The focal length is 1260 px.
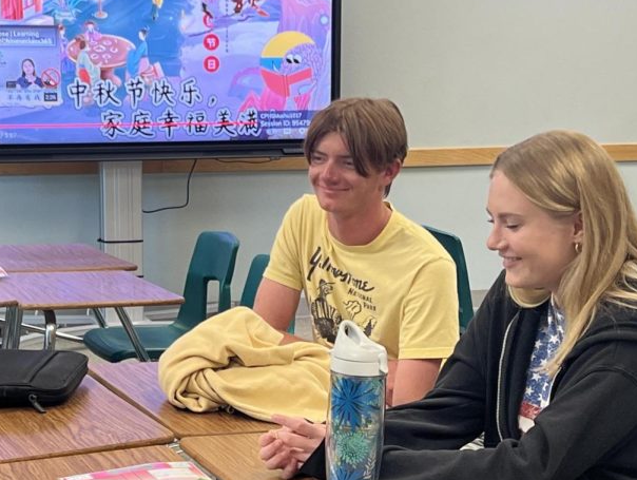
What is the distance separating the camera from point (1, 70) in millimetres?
5280

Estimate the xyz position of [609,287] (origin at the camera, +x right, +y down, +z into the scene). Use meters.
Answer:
(0.40, 0.07, 1.77)

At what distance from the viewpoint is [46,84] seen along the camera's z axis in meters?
5.37

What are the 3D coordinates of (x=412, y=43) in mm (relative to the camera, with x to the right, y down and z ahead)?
(461, -967, 6347)

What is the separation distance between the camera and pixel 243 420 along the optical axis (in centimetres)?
209

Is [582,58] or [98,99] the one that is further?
[582,58]

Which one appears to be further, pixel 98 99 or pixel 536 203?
pixel 98 99

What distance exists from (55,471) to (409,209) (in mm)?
4842

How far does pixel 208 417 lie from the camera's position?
2.12m

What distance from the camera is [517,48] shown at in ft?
21.6

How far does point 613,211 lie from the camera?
1.80 metres

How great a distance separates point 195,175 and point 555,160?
14.4 feet

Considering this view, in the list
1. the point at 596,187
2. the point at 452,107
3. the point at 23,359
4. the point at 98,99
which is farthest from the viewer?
the point at 452,107

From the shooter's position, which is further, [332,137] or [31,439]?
[332,137]

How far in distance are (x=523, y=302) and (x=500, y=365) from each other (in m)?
0.12

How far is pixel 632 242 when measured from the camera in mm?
1826

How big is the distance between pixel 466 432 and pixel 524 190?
1.45 feet

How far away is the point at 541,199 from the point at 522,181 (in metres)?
0.04

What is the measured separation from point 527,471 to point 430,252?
88 centimetres

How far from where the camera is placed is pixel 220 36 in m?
5.63

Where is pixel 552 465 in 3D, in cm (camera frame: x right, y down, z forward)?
(30, 30, 166)

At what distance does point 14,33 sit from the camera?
529 cm

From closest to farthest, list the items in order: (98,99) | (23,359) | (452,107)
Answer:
(23,359) → (98,99) → (452,107)
